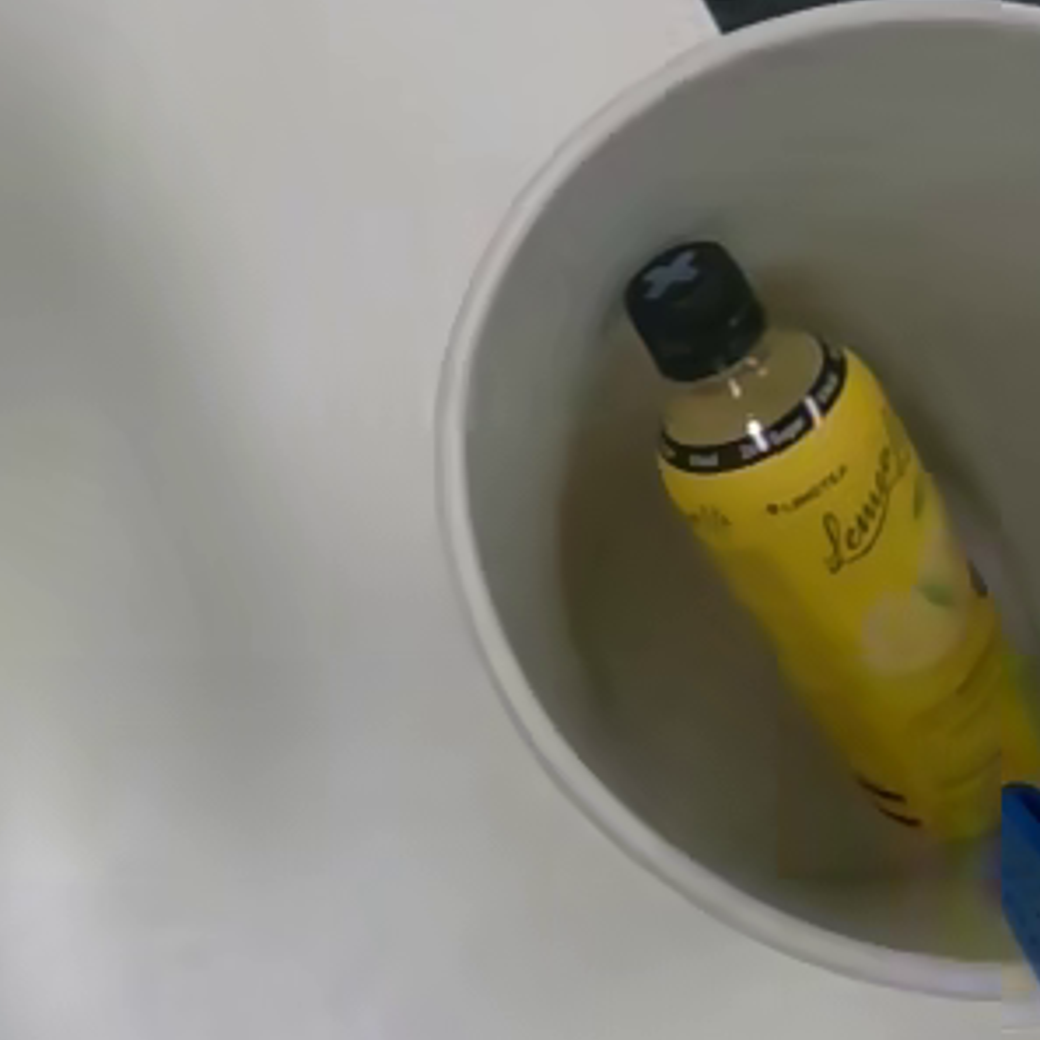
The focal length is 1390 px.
Laying a cloth over one half of the frame, left or right, which half leaves the black cap near column 691, row 309 uncovered?
=> Left.
In a left-to-right scan of the image, is the black cap near column 691, row 309 met after or before the midpoint?
=> After.
